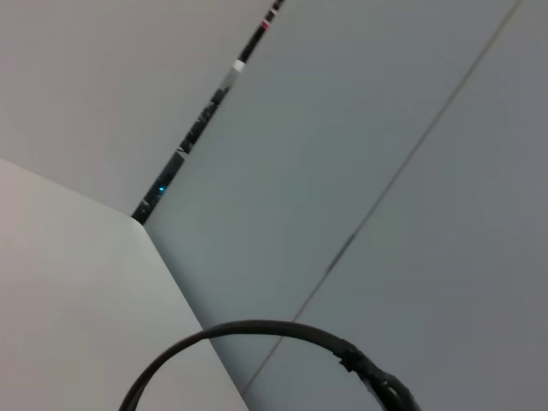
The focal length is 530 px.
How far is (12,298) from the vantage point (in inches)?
17.21

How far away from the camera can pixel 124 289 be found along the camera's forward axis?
1.919ft

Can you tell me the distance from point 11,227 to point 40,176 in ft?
0.660

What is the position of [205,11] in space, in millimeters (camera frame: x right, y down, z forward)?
(-92, -262, 722)

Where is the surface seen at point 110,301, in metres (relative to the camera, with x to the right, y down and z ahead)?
(-0.165, 0.097, 0.542)

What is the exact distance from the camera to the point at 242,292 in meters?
0.620

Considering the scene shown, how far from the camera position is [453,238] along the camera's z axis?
447 mm

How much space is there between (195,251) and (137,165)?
169 mm

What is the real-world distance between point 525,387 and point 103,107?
23.52 inches

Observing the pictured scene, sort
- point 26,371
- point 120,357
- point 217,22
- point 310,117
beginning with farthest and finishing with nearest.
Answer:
1. point 217,22
2. point 310,117
3. point 120,357
4. point 26,371

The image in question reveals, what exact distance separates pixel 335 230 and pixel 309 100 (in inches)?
7.56

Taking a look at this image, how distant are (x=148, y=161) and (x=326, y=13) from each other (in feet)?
1.083

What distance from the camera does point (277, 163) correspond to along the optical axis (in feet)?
2.172

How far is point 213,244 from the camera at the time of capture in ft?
2.292

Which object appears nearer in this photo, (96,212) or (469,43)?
(469,43)

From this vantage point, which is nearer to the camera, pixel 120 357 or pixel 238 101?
pixel 120 357

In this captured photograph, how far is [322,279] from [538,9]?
1.042 feet

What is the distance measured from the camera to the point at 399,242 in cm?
48.6

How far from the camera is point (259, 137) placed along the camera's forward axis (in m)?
0.709

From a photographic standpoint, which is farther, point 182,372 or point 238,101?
point 238,101

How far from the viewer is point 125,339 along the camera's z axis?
0.492 m

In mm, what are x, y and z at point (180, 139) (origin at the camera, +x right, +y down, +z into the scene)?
(-141, -99, 799)

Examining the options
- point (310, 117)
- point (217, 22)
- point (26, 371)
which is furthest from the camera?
point (217, 22)
